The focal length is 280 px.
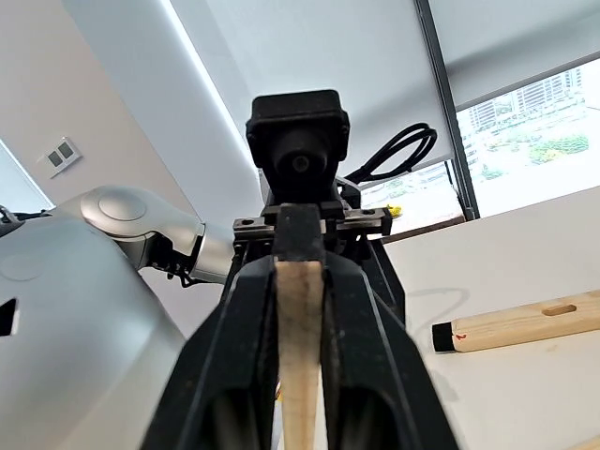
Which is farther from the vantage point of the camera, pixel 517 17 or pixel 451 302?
pixel 517 17

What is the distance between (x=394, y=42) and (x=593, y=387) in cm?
133.7

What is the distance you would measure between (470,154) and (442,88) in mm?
387

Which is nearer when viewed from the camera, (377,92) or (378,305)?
(378,305)

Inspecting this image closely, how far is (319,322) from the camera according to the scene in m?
0.083

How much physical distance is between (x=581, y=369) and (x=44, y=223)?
22.21 inches

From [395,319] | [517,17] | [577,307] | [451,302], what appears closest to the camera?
[395,319]

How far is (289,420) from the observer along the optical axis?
0.112 m

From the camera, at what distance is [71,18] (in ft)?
3.170

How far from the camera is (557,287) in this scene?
1.137ft

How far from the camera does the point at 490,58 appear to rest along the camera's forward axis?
115.7cm

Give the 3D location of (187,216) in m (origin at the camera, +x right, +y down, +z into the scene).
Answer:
(-0.139, -0.032, 0.357)

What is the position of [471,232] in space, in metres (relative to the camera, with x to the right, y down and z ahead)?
(0.309, -0.018, 0.514)

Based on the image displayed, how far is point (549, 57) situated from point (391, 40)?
2.053 feet

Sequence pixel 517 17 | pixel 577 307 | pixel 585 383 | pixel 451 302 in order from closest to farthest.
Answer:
pixel 585 383 → pixel 577 307 → pixel 451 302 → pixel 517 17

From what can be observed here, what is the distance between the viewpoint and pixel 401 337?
64mm

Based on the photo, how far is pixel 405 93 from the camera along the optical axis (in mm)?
1252

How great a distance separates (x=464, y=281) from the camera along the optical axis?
1.382ft

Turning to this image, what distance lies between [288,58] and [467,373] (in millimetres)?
1397

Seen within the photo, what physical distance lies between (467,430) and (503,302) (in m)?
0.175

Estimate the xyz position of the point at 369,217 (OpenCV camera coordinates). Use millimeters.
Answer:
(42, -14, 167)

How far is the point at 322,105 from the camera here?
0.152m
